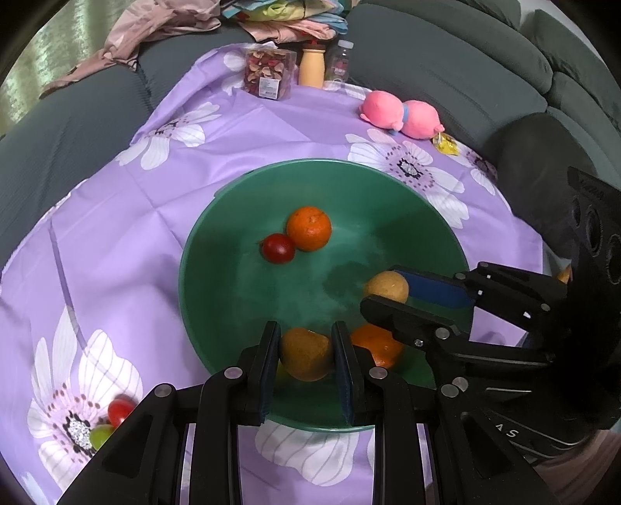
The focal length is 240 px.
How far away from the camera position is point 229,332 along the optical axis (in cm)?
17.3

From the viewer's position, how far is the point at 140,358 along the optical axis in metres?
0.154

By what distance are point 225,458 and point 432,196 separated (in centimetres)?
38.3

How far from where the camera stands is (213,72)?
339 millimetres

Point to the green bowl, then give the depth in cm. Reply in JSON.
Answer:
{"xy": [217, 217], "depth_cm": 16.9}

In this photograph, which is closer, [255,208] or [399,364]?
[399,364]

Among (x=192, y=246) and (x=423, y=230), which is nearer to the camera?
(x=192, y=246)

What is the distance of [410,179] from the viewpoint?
0.338 meters

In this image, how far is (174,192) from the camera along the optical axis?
253 mm

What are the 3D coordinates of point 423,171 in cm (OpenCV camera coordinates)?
(20.0, -16.6, 36.3)

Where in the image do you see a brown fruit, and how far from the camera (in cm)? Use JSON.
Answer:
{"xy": [305, 352], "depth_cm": 10.0}

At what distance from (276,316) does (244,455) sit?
120mm

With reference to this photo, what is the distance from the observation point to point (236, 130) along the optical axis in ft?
1.055

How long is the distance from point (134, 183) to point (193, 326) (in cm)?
28.3

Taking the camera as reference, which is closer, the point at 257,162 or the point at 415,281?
the point at 415,281

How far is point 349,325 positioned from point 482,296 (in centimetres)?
11.7

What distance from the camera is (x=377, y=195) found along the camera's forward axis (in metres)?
0.209

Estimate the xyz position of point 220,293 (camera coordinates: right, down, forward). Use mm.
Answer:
(-71, 22, 182)

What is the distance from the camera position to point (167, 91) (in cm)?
32.5
